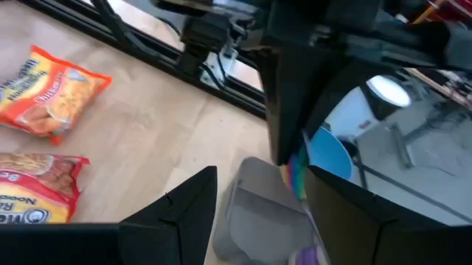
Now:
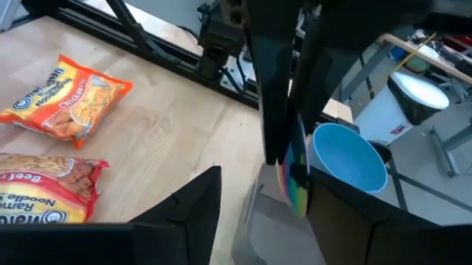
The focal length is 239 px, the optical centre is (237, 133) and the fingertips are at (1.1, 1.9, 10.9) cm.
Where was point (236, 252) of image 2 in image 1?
[217, 244]
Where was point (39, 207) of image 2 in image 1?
[20, 207]
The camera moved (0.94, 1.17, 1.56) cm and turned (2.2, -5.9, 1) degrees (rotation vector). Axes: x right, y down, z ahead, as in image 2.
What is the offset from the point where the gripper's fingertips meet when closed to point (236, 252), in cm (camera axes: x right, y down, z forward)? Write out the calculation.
Same point in image 1: (217, 244)
Lens distortion: small
Corrected for the turn = (217, 244) rotated by (-2.2, 5.9, -1) degrees = (244, 255)
Shift in x = 244 − 236 = 8 px, too small to triangulate
Estimated depth ≈ 30.7 cm
Right of the camera = (x − centre x) × depth / focal length = (236 − 237) × 30.7 / 239 = -0.1 cm
Down from the camera = (y − centre y) × depth / focal length = (252 − 133) × 30.7 / 239 = 15.3 cm
Offset = (right, down, depth) − fingertips = (-0.1, 15.3, 30.7) − (1.1, 1.9, 10.9) = (-1.2, 13.4, 19.8) cm
Between the fingers? no
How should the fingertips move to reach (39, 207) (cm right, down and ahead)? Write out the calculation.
Same point in image 1: (20, 207)
Lens distortion: small
Corrected for the turn = (20, 207) rotated by (-2.2, 5.9, -1) degrees = (60, 214)
Shift in x = 60 − 39 = 21 px
Pixels from centre = 60 − 237 = -177 px
Depth = (focal length × move right − pixels from centre × move ahead) / shift = (239 × 0.94 − (-177) × 1.56) / 21 = (224.66 − (-276.12)) / 21 = 500.78 / 21 = 23.8 cm
Right of the camera ≈ -20.0 cm
Down from the camera ≈ 7.6 cm
Offset = (right, down, depth) − fingertips = (-20.0, 7.6, 23.8) − (1.1, 1.9, 10.9) = (-21.1, 5.7, 12.9) cm
Between the fingers? no
